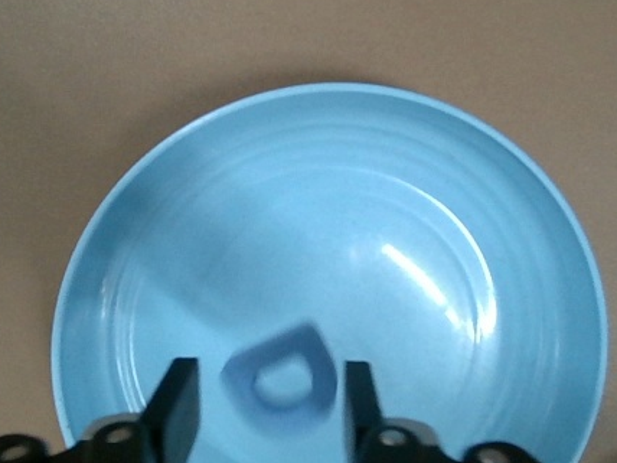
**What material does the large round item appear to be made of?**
It appears to be made of glossy plastic.

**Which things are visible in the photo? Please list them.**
A plate, a ring-shaped object, gripper fingers, a brown surface

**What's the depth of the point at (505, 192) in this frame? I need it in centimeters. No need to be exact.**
~20 centimeters.

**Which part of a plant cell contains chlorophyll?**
The chloroplast

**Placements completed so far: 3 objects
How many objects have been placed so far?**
So far, 3 objects have been placed.

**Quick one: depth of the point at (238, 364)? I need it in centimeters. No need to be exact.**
~22 centimeters.

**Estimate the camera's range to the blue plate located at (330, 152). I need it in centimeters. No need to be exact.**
~20 centimeters.

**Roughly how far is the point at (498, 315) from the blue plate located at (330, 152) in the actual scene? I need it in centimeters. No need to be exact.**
~9 centimeters.

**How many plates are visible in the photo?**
There is one plate visible in the photo.

